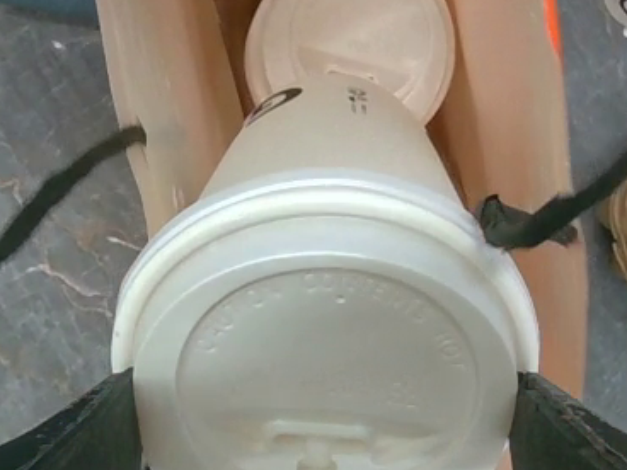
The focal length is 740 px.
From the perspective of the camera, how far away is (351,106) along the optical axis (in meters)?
0.189

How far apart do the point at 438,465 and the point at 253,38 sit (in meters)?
0.221

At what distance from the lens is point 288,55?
0.317 meters

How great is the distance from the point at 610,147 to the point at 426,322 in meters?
0.471

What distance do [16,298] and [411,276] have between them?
33.7 centimetres

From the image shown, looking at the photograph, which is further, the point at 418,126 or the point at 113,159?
the point at 113,159

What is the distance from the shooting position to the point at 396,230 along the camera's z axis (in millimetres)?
128

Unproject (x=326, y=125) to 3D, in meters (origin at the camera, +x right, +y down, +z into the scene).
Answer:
(0.003, -0.024, 0.170)

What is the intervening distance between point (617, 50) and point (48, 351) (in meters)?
0.448

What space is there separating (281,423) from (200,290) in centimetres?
3.3

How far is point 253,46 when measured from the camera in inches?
12.54

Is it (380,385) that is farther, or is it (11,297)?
(11,297)

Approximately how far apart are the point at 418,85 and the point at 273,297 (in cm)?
20.9

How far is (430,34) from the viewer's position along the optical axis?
0.318 metres

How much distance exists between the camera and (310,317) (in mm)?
131

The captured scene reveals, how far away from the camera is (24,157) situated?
41.3 centimetres

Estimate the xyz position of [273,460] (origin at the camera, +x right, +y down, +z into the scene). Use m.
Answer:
(-0.008, 0.046, 0.146)

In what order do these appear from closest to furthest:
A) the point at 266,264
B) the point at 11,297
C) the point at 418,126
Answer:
the point at 266,264
the point at 418,126
the point at 11,297

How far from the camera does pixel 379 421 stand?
14.1 cm

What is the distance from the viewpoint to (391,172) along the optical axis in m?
0.138

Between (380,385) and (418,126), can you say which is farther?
(418,126)

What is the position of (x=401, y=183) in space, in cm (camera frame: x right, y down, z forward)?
(1.5, -0.9, 13.0)

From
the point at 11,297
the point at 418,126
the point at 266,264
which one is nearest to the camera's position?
the point at 266,264
